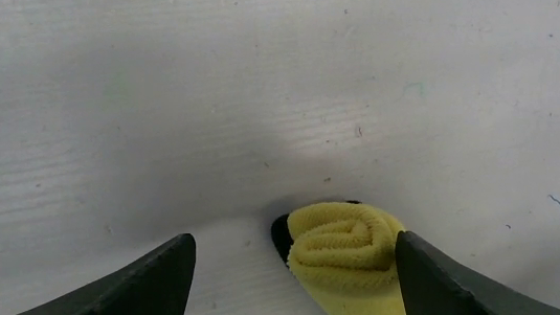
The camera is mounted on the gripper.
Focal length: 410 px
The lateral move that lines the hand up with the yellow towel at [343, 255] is 18 millimeters to the right.
